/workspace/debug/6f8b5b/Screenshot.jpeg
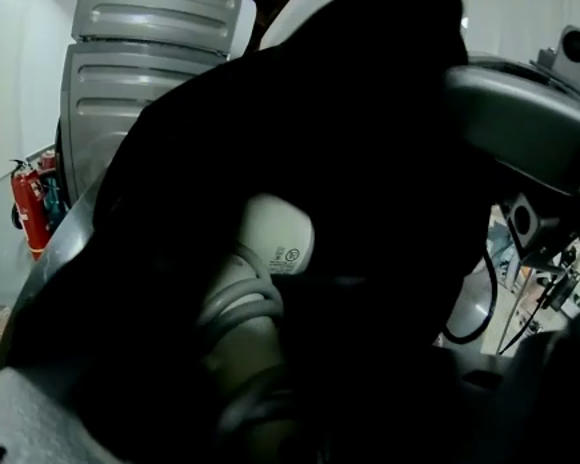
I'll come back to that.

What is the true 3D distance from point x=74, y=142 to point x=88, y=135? 0.05 m
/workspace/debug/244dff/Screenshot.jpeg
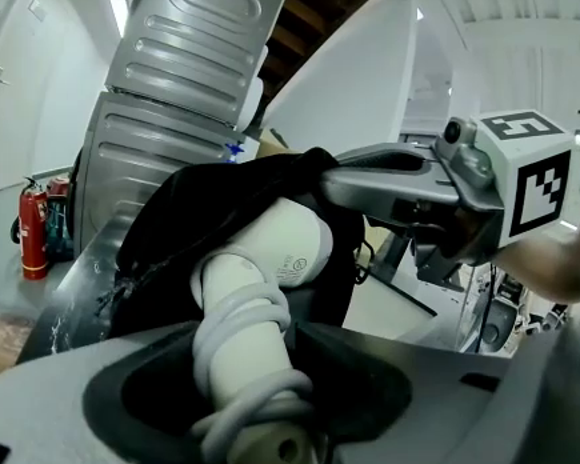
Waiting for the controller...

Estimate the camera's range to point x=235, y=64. 0.56 m
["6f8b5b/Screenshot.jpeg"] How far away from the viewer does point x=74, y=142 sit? 0.34 m
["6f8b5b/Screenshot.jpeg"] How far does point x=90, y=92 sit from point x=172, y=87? 0.24 m
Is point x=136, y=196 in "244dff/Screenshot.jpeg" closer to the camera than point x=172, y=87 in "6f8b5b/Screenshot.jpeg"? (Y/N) N
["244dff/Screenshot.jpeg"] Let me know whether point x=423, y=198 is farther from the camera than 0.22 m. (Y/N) N
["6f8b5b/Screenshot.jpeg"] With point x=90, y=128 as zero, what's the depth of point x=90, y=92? -0.05 m
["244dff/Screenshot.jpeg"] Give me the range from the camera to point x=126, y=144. 0.47 m
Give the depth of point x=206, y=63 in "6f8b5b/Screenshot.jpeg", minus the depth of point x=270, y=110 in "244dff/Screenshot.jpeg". -1.84 m
